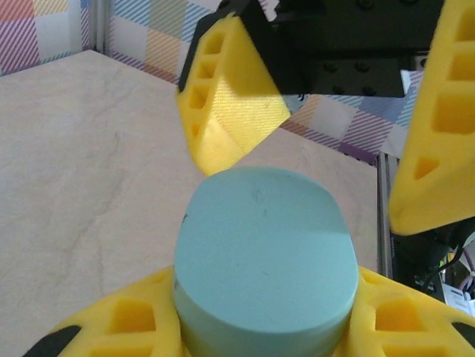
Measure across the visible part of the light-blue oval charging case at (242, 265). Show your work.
True size ≈ 3.6 cm
Opposite edges: (174, 265), (357, 265)
Apparent size = 357 − 174 = 183 px
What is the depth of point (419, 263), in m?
0.486
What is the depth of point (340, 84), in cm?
16.6
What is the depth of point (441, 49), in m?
0.083
